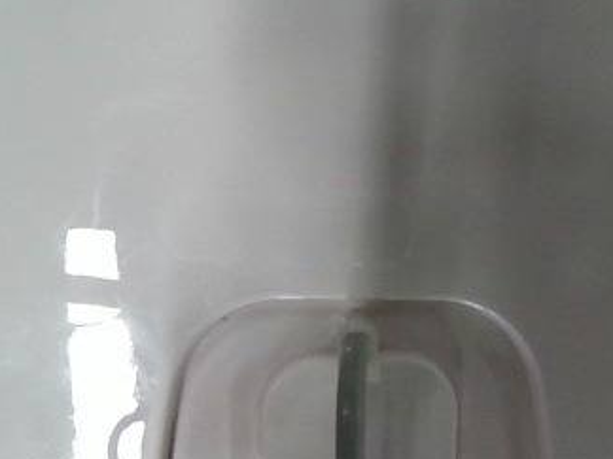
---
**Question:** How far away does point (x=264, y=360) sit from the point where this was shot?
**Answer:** 7.7 inches

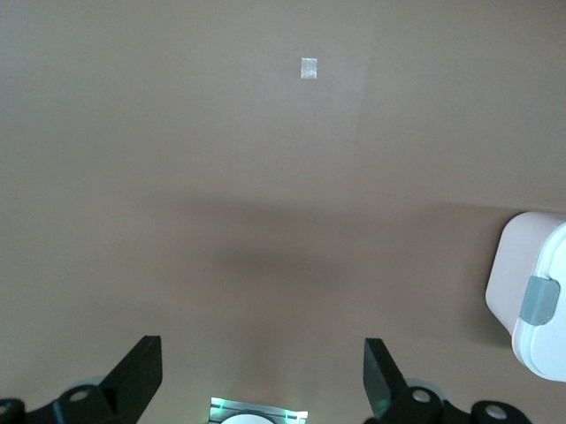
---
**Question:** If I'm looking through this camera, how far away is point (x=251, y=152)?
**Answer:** 22.0 inches

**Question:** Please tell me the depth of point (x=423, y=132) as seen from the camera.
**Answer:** 21.3 inches

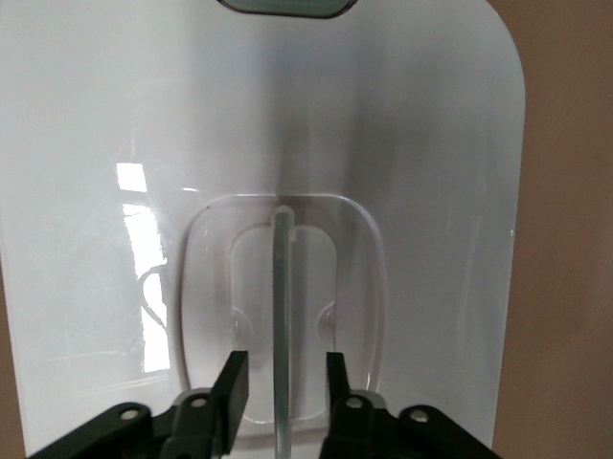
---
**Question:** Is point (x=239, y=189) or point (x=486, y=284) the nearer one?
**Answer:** point (x=239, y=189)

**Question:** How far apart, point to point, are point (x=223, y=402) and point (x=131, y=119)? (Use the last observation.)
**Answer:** 4.9 inches

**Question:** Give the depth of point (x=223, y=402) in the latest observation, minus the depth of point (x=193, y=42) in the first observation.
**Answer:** -2.7 inches

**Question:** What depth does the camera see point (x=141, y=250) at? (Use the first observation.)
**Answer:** 7.9 inches

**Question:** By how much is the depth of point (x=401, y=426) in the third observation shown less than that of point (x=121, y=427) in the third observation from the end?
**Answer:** 3.6 inches

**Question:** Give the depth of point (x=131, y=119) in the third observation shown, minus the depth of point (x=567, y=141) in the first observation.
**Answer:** -1.1 inches

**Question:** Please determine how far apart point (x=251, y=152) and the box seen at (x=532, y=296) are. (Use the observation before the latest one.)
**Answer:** 17.7 inches

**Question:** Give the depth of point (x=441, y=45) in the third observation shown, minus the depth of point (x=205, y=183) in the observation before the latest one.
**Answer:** -15.5 inches

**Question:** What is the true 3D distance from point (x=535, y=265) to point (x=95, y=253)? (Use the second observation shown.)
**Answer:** 27.3 inches

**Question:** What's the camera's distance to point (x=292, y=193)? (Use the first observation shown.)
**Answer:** 7.7 inches

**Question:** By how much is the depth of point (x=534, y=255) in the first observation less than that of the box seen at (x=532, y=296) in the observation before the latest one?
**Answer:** 10.0 inches

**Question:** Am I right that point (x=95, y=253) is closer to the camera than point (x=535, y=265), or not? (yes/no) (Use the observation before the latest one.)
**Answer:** no

